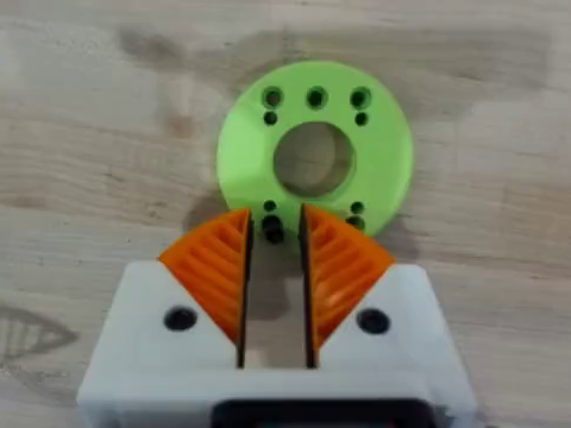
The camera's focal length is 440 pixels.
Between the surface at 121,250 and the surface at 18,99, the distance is 8.8 cm.
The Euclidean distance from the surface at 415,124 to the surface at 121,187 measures 14.8 cm.
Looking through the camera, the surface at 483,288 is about 23.2 cm away.
